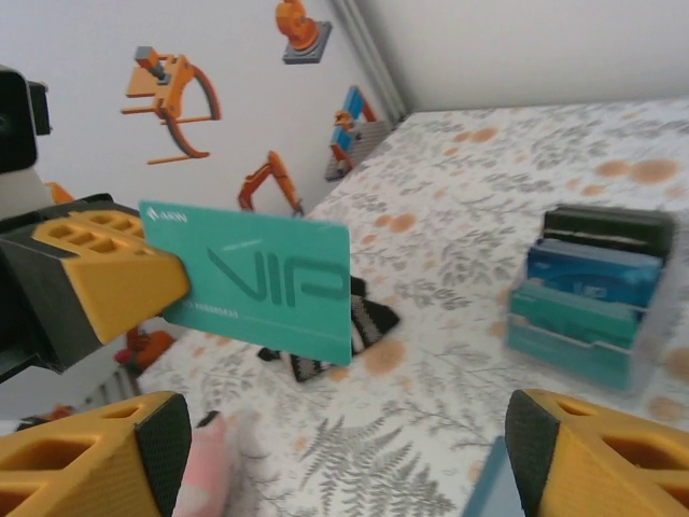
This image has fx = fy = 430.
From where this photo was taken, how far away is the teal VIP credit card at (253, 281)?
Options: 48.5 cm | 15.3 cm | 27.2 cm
15.3 cm
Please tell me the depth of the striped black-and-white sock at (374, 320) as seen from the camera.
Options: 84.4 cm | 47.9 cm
47.9 cm
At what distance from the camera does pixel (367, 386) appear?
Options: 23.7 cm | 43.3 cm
43.3 cm
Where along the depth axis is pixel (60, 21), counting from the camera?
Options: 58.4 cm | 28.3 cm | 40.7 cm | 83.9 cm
58.4 cm
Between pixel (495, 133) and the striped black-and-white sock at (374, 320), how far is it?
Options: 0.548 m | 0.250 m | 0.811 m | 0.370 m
0.370 m
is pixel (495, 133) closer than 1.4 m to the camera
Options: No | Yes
Yes
